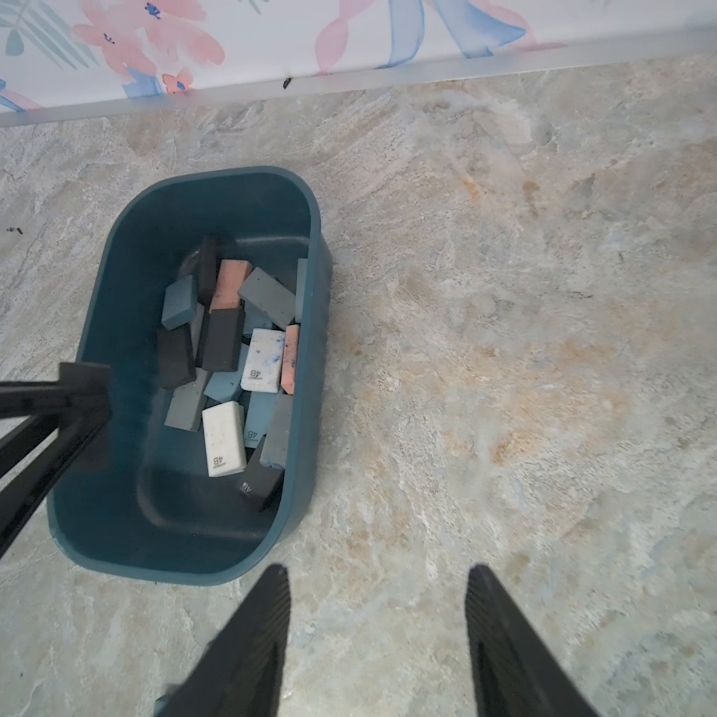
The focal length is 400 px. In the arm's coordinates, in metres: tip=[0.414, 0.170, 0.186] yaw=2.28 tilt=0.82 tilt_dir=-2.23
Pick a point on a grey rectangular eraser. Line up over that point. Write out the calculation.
Grey rectangular eraser: at (272, 449)
Going straight down, the gripper lands at: (440, 539)
Offset right in the picture: about -0.099 m
Offset up in the picture: about 0.049 m
Picture right, in the arm's axes = (cos(yaw), sin(yaw)) = (cos(2.28), sin(2.28)) = (-0.651, 0.759)
Picture up, in the arm's axes = (-sin(yaw), cos(yaw)) = (-0.759, -0.651)
Move = offset right * picture right + offset up * picture up = -0.099 * (-0.651, 0.759) + 0.049 * (-0.759, -0.651) = (0.027, -0.107) m
Goal = tip + move = (0.414, 0.170) + (0.027, -0.107) = (0.441, 0.063) m
Length of the move = sqrt(0.027^2 + (-0.107)^2) = 0.110 m
Lined up before the move (within 0.02 m)? 0.110 >= 0.02, so no
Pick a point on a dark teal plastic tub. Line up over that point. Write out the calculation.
Dark teal plastic tub: at (141, 518)
Going straight down, the gripper lands at: (440, 539)
Offset right in the picture: about -0.208 m
Offset up in the picture: about 0.009 m
Picture right, in the arm's axes = (cos(yaw), sin(yaw)) = (cos(2.28), sin(2.28)) = (-0.651, 0.759)
Picture up, in the arm's axes = (-sin(yaw), cos(yaw)) = (-0.759, -0.651)
Move = offset right * picture right + offset up * picture up = -0.208 * (-0.651, 0.759) + 0.009 * (-0.759, -0.651) = (0.129, -0.164) m
Goal = tip + move = (0.414, 0.170) + (0.129, -0.164) = (0.543, 0.006) m
Length of the move = sqrt(0.129^2 + (-0.164)^2) = 0.209 m
Lined up before the move (within 0.02 m)? 0.209 >= 0.02, so no
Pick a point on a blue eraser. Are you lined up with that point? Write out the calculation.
Blue eraser: at (181, 292)
Going straight down, the gripper lands at: (440, 539)
Offset right in the picture: about -0.192 m
Offset up in the picture: about 0.165 m
Picture right, in the arm's axes = (cos(yaw), sin(yaw)) = (cos(2.28), sin(2.28)) = (-0.651, 0.759)
Picture up, in the arm's axes = (-sin(yaw), cos(yaw)) = (-0.759, -0.651)
Move = offset right * picture right + offset up * picture up = -0.192 * (-0.651, 0.759) + 0.165 * (-0.759, -0.651) = (0.000, -0.253) m
Goal = tip + move = (0.414, 0.170) + (0.000, -0.253) = (0.414, -0.083) m
Length of the move = sqrt(0.000^2 + (-0.253)^2) = 0.253 m
Lined up (within 0.02 m)? 0.253 >= 0.02, so no
